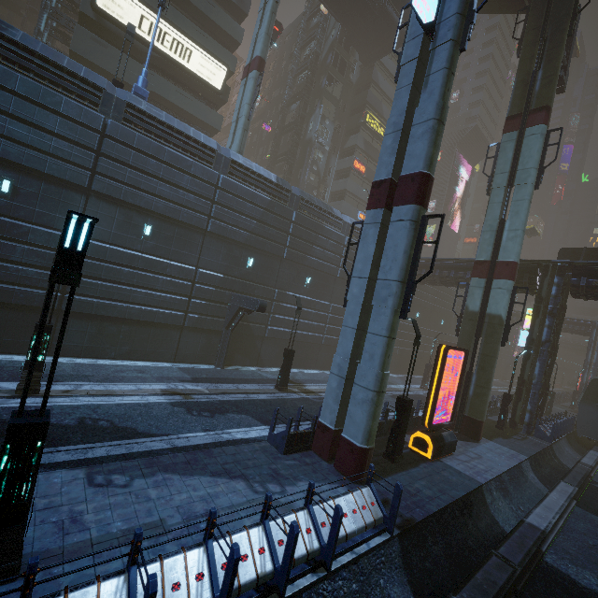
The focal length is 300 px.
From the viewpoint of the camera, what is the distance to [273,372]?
851 inches

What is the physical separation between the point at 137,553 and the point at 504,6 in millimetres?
40236

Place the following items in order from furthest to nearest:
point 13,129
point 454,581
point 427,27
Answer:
point 13,129 → point 427,27 → point 454,581

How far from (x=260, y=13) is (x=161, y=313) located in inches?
951

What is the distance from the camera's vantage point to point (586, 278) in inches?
773

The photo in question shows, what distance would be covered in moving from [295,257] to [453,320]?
29.7 m

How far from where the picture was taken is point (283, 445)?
33.7 feet

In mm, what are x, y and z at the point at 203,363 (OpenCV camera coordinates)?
(-6251, 4239, 19516)

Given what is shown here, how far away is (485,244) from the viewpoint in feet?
58.5

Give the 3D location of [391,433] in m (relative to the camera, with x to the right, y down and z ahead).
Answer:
(3.65, 5.26, 11.73)

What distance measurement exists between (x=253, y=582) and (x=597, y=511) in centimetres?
1784

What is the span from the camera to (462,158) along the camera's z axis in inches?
2594

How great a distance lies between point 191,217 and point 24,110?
7.89 metres

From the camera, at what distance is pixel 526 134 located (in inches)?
681

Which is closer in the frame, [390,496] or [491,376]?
[390,496]

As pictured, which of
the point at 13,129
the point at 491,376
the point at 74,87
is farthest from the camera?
the point at 491,376

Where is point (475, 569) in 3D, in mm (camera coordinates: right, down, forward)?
(4439, 6817, 7535)

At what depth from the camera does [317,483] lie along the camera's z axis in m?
9.04

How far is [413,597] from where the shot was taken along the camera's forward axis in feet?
22.7

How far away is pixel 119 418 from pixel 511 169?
2301cm

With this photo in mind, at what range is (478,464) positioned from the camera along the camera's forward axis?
526 inches

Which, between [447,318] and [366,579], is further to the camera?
[447,318]
